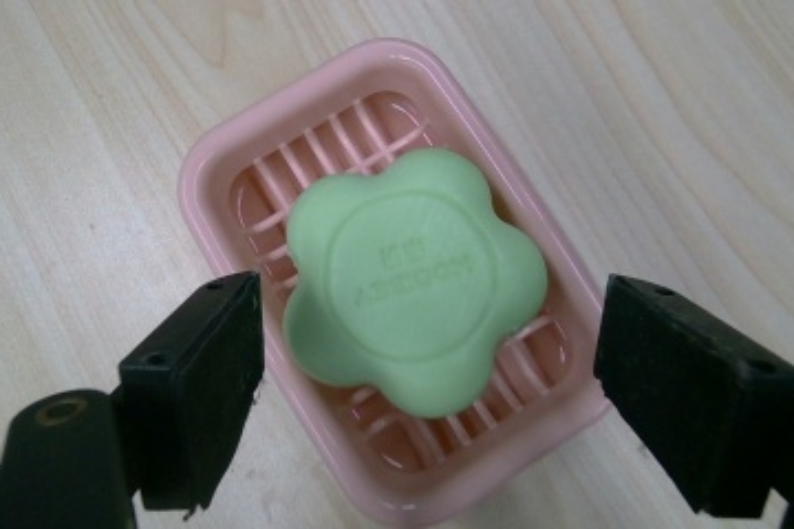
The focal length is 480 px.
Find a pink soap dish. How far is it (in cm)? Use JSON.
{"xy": [378, 104], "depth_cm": 14.6}
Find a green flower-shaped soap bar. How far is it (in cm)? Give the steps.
Position in the image: (420, 285)
Opposite edges: (287, 231), (530, 319)
Apparent span = sqrt((530 - 287)^2 + (319 - 231)^2) = 258 px
Real span ≈ 6.2 cm
Distance = focal length * real span / apparent span = 480 * 6.2 / 258 = 11.5 cm
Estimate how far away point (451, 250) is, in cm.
10.9
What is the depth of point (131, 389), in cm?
6.3
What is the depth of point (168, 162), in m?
0.17
